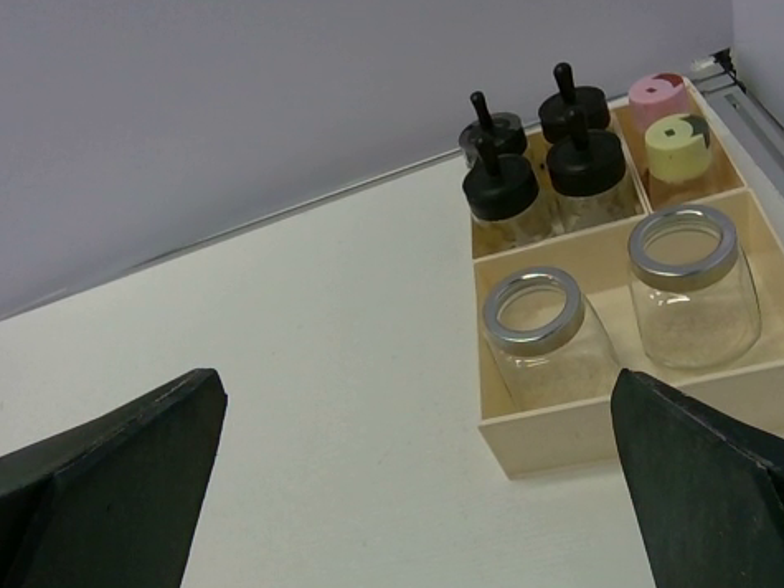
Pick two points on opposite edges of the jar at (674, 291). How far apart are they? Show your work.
Actual span ≈ 7.7 cm
Edge pixels: (632, 301), (749, 274)
Span in pixels = √((749 − 632)² + (301 − 274)²) = 120 px
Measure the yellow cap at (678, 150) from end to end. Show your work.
Actual span ≈ 5.5 cm
Edge pixels: (676, 114), (681, 182)
Span in pixels = √((681 − 676)² + (182 − 114)²) = 68 px
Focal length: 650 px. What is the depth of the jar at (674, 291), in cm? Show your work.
Depth = focal length × actual span ÷ span in pixels = 650 × 7.7 ÷ 120 = 41.7 cm
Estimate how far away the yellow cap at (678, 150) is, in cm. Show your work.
Depth = focal length × actual span ÷ span in pixels = 650 × 5.5 ÷ 68 = 52.6 cm
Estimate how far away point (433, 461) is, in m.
0.512
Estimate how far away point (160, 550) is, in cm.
11.6
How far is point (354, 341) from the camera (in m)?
0.644
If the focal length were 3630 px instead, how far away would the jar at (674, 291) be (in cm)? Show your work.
Depth = focal length × actual span ÷ span in pixels = 3630 × 7.7 ÷ 120 = 232.9 cm
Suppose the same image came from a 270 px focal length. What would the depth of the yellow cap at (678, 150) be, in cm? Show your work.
Depth = focal length × actual span ÷ span in pixels = 270 × 5.5 ÷ 68 = 21.8 cm
